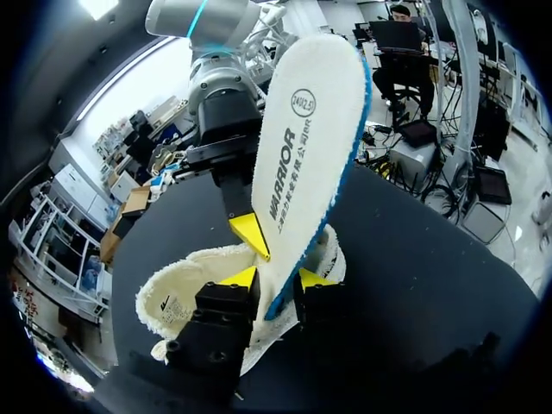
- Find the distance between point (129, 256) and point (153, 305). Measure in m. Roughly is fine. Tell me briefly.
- Roughly 0.5 m in a straight line.
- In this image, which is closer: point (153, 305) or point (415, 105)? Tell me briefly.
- That would be point (153, 305).
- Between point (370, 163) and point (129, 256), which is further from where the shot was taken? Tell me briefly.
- That would be point (370, 163).
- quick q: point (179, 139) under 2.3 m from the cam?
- yes
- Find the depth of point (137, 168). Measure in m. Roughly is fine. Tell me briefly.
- Close to 3.2 m.
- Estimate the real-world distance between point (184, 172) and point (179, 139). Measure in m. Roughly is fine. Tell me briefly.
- Close to 1.4 m.
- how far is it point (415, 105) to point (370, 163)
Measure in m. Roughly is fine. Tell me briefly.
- Just about 1.3 m.
